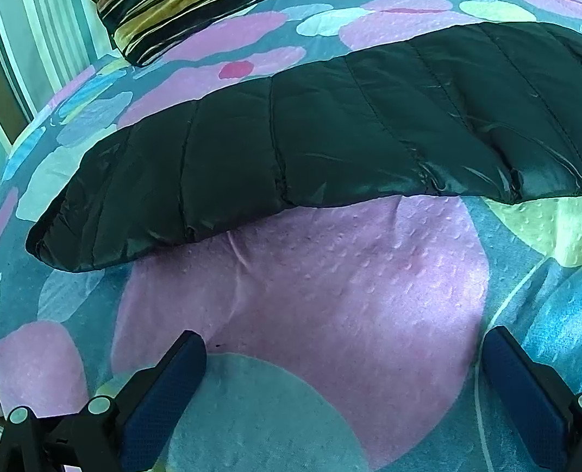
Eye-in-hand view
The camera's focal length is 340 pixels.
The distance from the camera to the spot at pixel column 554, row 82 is 13.1 centimetres.
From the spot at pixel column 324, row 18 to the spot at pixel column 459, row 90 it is 25.5 centimetres.
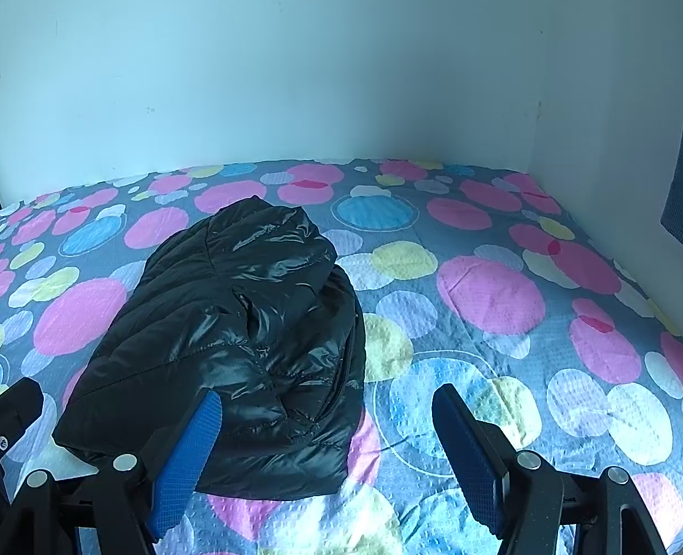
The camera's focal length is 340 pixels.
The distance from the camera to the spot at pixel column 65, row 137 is 73.8 centimetres.
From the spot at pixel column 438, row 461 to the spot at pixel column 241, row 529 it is 16.2 centimetres.
